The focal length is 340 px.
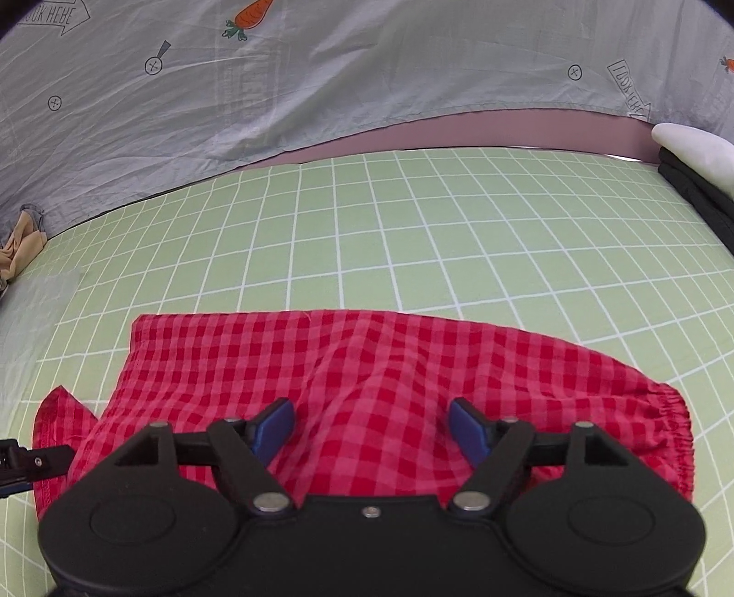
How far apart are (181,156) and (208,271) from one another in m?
0.234

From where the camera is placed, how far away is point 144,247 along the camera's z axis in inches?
11.77

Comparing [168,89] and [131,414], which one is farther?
[168,89]

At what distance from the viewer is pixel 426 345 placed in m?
0.177

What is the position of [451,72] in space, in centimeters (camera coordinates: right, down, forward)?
(9.5, -31.3, 34.0)

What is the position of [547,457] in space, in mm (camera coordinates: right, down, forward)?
(48, 38, 81)

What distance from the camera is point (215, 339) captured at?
178 mm

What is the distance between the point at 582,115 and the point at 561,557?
1.861ft

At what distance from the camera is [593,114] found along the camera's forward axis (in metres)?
0.377

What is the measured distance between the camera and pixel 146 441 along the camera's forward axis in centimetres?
7.4

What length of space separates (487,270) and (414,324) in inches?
3.50

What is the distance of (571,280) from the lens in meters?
0.232

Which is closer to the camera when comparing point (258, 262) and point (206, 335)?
point (206, 335)

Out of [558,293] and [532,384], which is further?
[558,293]

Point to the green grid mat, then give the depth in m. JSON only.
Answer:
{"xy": [413, 230], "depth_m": 0.277}

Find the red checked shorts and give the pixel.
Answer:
[367,368]

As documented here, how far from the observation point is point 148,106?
301mm

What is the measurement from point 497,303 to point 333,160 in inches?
10.99

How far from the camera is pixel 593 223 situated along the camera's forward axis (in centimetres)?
28.3
